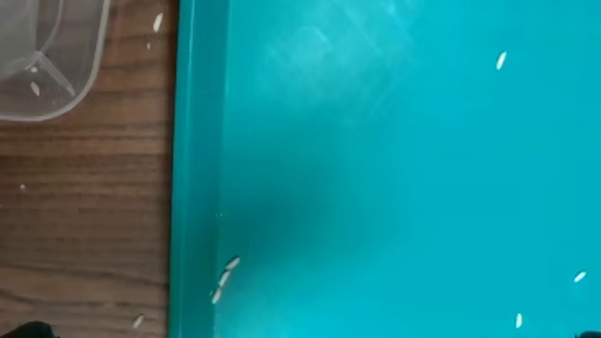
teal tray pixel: [445, 115]
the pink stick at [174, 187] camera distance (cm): Pink stick not found
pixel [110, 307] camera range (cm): 21
